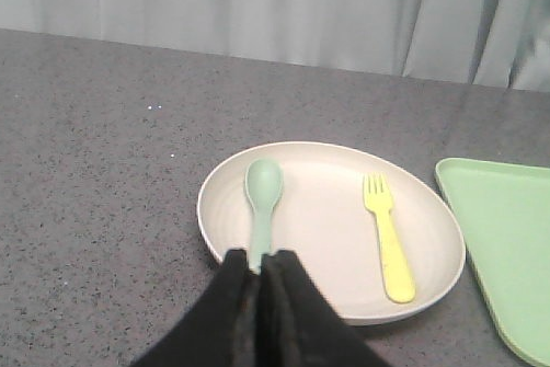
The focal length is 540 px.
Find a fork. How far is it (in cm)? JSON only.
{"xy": [400, 287], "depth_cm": 41.7}
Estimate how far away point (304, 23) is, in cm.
75.8
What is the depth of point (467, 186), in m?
0.562
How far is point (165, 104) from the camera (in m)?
0.638
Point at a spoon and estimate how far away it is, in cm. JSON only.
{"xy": [263, 175], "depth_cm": 50.3}
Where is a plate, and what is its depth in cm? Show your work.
Position in the image: (322, 221)
Edge pixels: (213, 168), (455, 283)
Apparent size = √((455 - 213)² + (283 - 168)²) = 268 px
True size ≈ 22.3 cm
Depth = focal length × true size / apparent size = 540 × 22.3 / 268 = 44.9 cm
